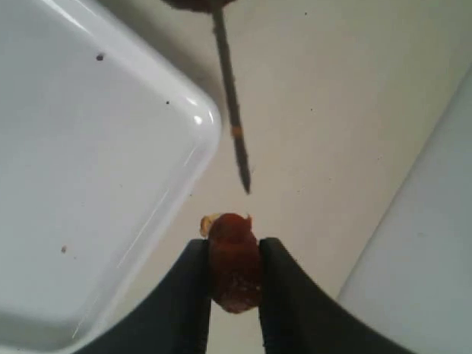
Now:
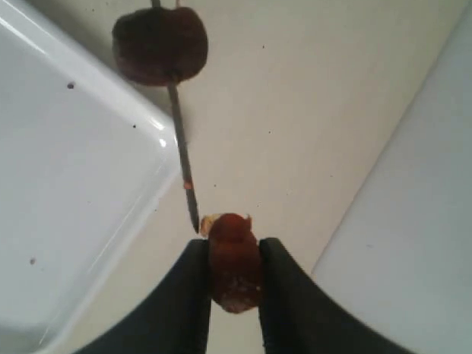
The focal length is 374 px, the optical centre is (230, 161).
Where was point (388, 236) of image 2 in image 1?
[444, 223]
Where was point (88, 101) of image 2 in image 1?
[117, 73]
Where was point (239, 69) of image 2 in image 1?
[278, 38]
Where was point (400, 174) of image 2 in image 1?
[456, 155]
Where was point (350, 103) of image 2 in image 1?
[399, 77]
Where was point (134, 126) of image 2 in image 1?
[168, 102]
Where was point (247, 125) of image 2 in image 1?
[288, 102]
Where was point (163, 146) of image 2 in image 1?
[199, 123]
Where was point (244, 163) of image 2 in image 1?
[284, 144]
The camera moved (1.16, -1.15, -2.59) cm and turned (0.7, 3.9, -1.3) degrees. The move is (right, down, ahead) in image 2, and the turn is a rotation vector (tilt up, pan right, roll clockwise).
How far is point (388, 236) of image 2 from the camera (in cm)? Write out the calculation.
In image 1: (444, 223)
Lens distortion: small
Corrected for the turn = (444, 223) rotated by (-0.7, -3.9, 1.3) degrees = (410, 230)
Shift in x = 410 - 388 = 22 px
Pixels from centre = 410 - 230 = 180 px
Depth = (focal length * move right - pixels from centre * move ahead) / shift = (374 * 1.16 - 180 * (-2.59)) / 22 = (433.84 - (-466.2)) / 22 = 900.04 / 22 = 40.9 cm
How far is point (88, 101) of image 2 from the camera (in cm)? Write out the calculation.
In image 1: (117, 73)
Lens distortion: small
Corrected for the turn = (117, 73) rotated by (-0.7, -3.9, 1.3) degrees = (91, 73)
Shift in y = 73 - 101 = -28 px
Pixels from centre = 73 - 161 = -88 px
Depth = (focal length * move down - pixels from centre * move ahead) / shift = (374 * (-1.15) - (-88) * (-2.59)) / (-28) = (-430.1 - 227.92) / (-28) = -658.02 / (-28) = 23.5 cm
